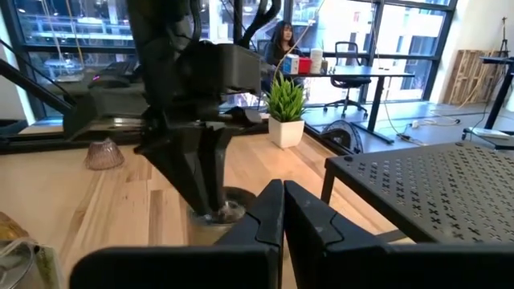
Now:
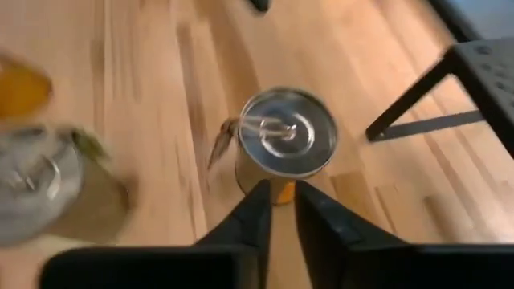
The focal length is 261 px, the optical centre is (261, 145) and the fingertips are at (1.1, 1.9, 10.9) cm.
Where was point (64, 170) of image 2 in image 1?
[12, 274]
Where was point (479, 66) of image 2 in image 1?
[345, 165]
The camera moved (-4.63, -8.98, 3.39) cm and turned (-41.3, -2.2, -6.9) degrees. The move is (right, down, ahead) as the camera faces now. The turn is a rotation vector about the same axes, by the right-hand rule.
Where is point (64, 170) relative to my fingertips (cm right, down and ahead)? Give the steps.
Same point in image 1: (12, 274)
Lens distortion: small
With the camera's turn undone = (12, 274) rotated by (41.3, 2.2, 6.9) degrees = (37, 46)
Shift in y = 46 - 170 = -124 px
Pixels from centre = 46 - 145 = -99 px
Depth = (focal length × move down - pixels from centre × move ahead) / shift = (261 × (-8.98) - (-99) × 3.39) / (-124) = (-2343.78 - (-335.61)) / (-124) = -2008.17 / (-124) = 16.2 cm
Right of the camera ≈ -12.4 cm
Down from the camera ≈ 1.6 cm
From the fingertips = (right, down, depth) - fingertips = (-12.4, 1.6, 16.2) - (1.1, 1.9, 10.9) = (-13.5, -0.3, 5.3) cm
Between the fingers? no
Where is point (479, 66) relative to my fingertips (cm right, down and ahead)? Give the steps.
Same point in image 1: (345, 165)
Lens distortion: small
With the camera's turn undone = (345, 165) rotated by (41.3, 2.2, 6.9) degrees = (387, -37)
Shift in y = -37 - 66 = -103 px
Pixels from centre = -37 - 145 = -182 px
Depth = (focal length × move down - pixels from centre × move ahead) / shift = (261 × (-8.98) - (-182) × 3.39) / (-103) = (-2343.78 - (-616.98)) / (-103) = -1726.8 / (-103) = 16.8 cm
Right of the camera ≈ 14.3 cm
Down from the camera ≈ -5.2 cm
From the fingertips = (right, down, depth) - fingertips = (14.3, -5.2, 16.8) - (1.1, 1.9, 10.9) = (13.2, -7.1, 5.9) cm
Between the fingers? no
